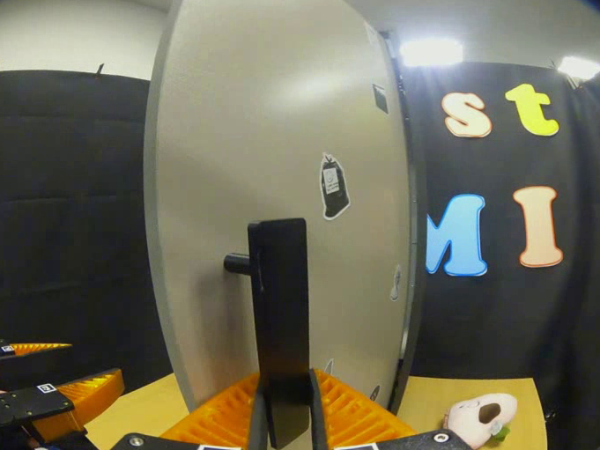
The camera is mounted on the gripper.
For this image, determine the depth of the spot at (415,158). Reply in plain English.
Relative to the camera, the spot at (415,158) sits at a depth of 0.376 metres.
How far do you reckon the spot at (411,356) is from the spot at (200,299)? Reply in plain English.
Measured point to point, the spot at (411,356) and the spot at (200,299) are 0.416 metres apart.
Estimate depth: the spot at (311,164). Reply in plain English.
The spot at (311,164) lies at roughly 0.184 metres from the camera.
